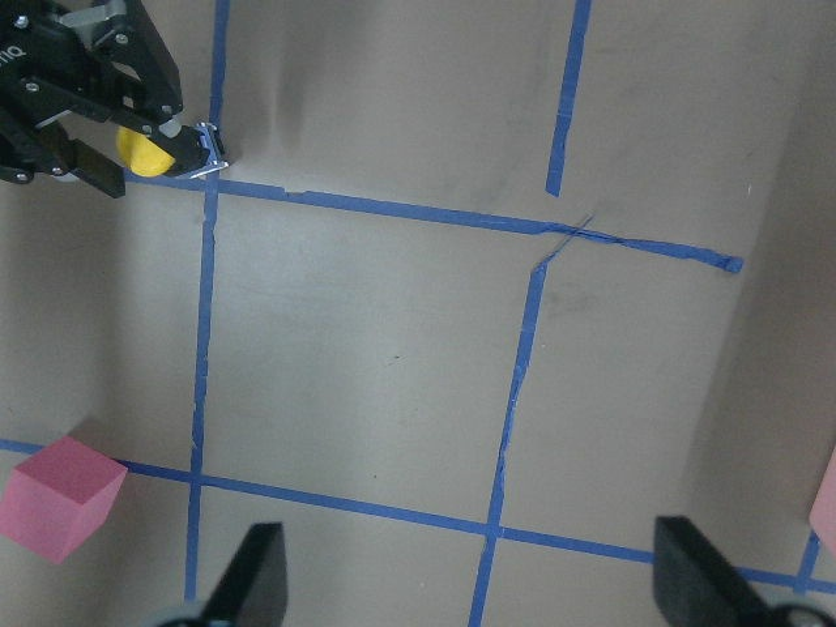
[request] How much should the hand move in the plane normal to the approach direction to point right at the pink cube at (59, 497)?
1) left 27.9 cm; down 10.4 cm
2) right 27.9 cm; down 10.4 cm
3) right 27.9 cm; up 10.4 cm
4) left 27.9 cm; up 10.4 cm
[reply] 1) left 27.9 cm; down 10.4 cm
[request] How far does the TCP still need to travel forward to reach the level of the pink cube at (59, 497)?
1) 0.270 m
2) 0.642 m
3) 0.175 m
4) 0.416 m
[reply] 1) 0.270 m
